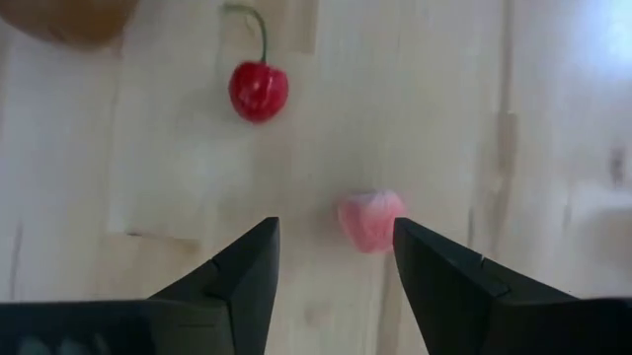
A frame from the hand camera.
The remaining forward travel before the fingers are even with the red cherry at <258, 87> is 4 cm.
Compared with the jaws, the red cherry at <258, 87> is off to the left.
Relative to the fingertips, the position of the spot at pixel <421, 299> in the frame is lower.
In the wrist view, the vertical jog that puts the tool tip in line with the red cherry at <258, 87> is 4 cm up.
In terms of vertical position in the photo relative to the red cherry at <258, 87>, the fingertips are further down.
